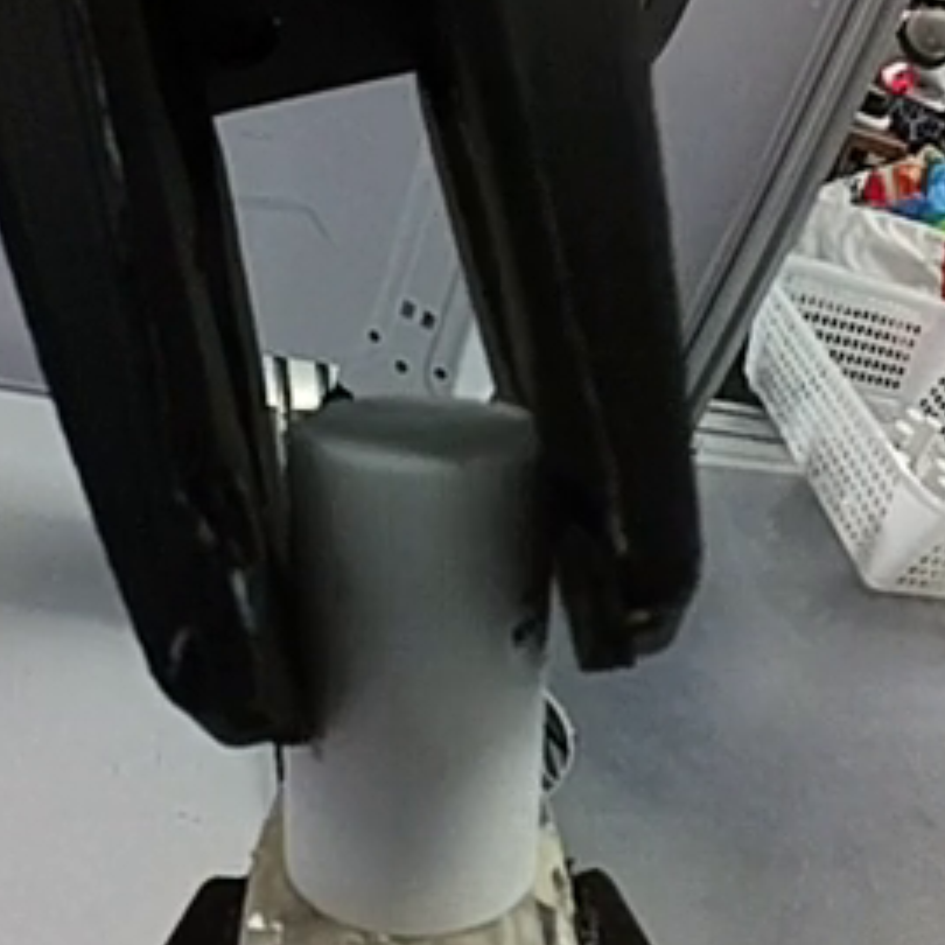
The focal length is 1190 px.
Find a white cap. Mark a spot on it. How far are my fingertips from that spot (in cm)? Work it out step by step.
Where the fingertips would meet: pixel (418, 913), depth ≈ 9.4 cm
White cap: pixel (418, 544), depth ≈ 6.4 cm
Forward = object depth − fingertip depth = 6.4 − 9.4 = -3.0 cm
Right of the fingertips ≈ 0.0 cm
Down from the fingertips ≈ -3.9 cm
Total distance = √(forward² + right² + down²) = √((-3.0)² + 0.0² + (-3.9)²) = 4.9 cm
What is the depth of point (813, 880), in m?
0.567
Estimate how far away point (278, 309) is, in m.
0.767
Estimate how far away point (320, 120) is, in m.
0.701
